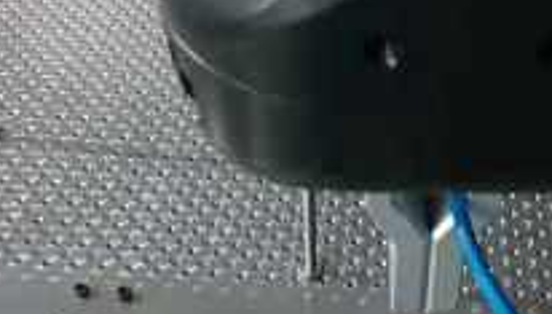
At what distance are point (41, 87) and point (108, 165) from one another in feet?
0.414

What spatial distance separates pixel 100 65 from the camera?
782 mm

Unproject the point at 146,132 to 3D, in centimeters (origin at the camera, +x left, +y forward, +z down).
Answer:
(10.9, 70.9, -1.9)

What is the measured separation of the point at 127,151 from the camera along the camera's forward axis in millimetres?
693

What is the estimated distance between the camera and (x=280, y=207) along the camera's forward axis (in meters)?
0.636

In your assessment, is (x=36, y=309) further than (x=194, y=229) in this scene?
No

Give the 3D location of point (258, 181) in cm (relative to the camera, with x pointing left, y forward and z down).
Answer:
(1.4, 66.5, 2.0)

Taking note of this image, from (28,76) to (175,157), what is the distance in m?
0.178

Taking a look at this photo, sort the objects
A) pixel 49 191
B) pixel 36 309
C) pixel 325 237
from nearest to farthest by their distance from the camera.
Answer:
pixel 36 309 → pixel 325 237 → pixel 49 191

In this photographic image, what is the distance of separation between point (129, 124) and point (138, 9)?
0.177 meters

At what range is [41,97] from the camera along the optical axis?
2.457ft

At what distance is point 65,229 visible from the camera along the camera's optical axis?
0.630m

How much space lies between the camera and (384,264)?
58.9 cm

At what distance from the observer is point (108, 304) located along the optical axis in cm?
57.4

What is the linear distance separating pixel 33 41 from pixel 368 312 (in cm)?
44.1

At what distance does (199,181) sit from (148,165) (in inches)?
1.82

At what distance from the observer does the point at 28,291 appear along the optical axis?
0.586 meters

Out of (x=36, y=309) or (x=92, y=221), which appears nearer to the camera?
(x=36, y=309)

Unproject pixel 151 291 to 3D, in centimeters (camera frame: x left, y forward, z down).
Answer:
(8.8, 58.2, 9.5)

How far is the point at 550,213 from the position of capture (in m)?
0.620

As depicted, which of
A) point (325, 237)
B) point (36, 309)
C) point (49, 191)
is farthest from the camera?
point (49, 191)

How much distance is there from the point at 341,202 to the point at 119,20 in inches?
12.93

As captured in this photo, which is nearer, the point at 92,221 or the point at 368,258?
the point at 368,258
